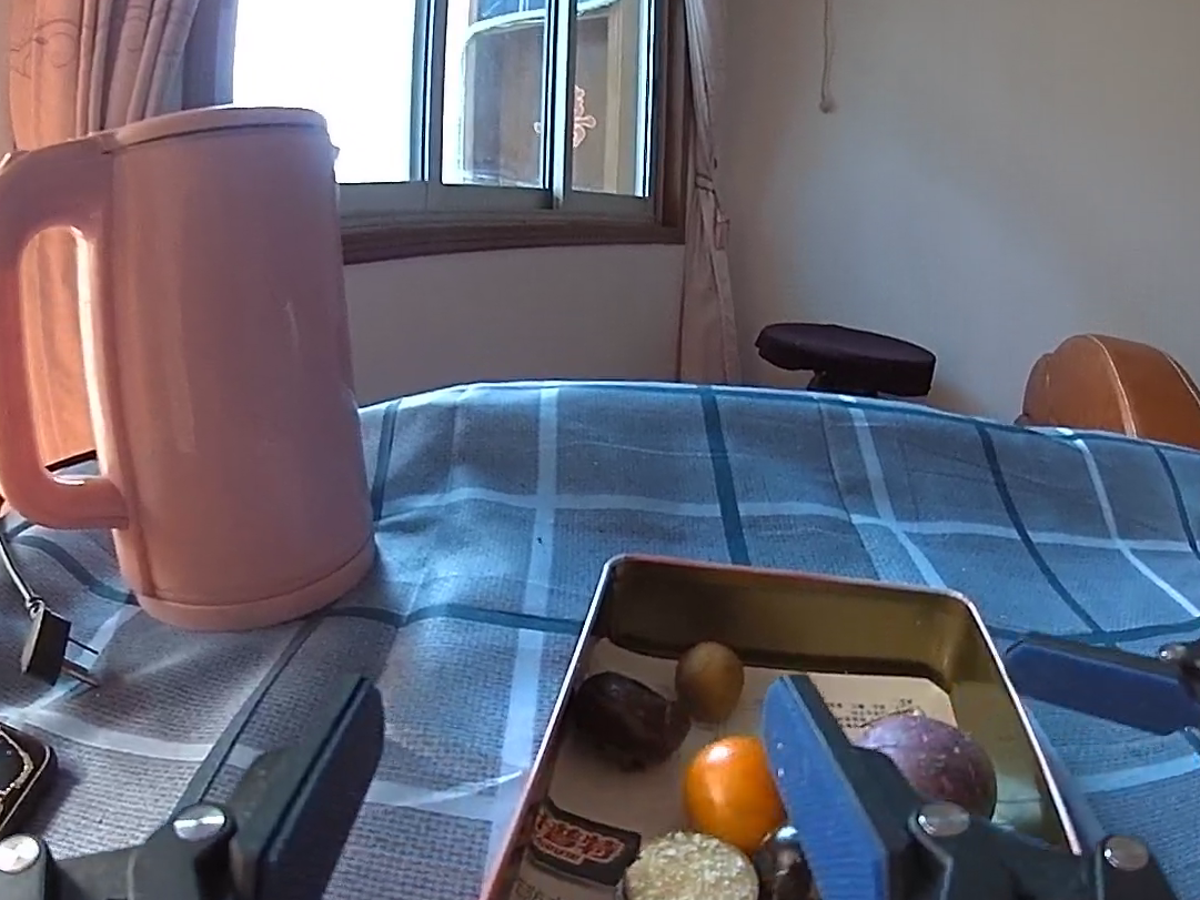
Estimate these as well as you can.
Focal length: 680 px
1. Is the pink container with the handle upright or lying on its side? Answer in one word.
Upright
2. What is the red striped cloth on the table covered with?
The cloth isn't red and striped; it is a blue-grey plaid, and it has a pink container and a metal tin on it.
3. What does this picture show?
Gripper jaws reach over a table with a plaid cloth, where a metal tin holds several fruit-like items near a pink container with a handle, with a window behind.
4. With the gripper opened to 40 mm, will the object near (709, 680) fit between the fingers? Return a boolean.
True
